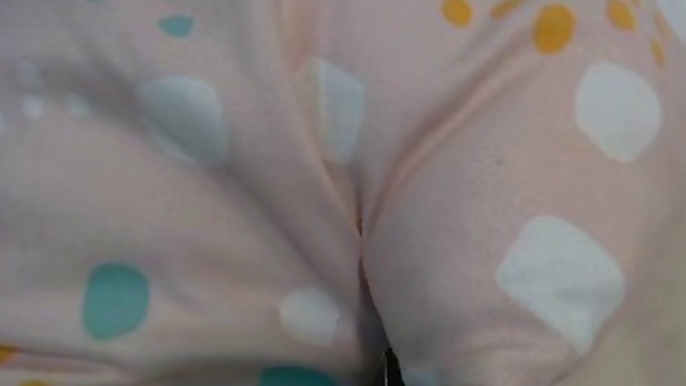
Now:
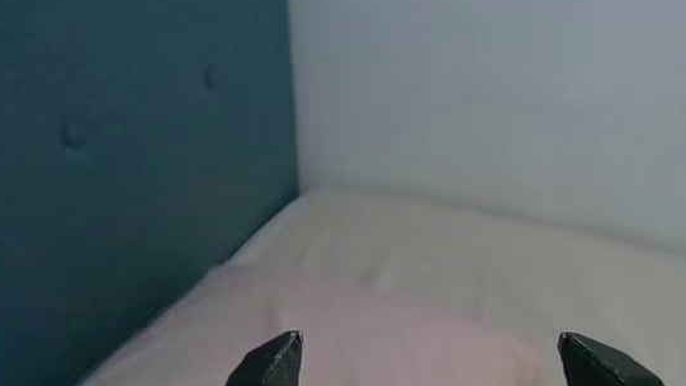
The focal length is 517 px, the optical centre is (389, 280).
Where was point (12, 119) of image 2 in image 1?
out of view
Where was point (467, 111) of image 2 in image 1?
out of view
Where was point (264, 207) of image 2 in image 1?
out of view
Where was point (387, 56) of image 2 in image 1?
out of view
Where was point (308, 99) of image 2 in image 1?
out of view
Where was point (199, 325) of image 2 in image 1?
out of view
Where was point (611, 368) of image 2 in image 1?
on the gripper
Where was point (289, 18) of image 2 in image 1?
out of view
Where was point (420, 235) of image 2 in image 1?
out of view
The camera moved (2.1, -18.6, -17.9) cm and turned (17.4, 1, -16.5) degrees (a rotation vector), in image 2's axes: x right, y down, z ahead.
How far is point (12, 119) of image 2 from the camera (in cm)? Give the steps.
Same point in image 1: out of view, so can't triangulate
Estimated depth: about 40.3 cm
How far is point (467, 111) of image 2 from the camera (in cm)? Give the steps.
Same point in image 1: out of view, so can't triangulate
Estimated depth: about 79.8 cm
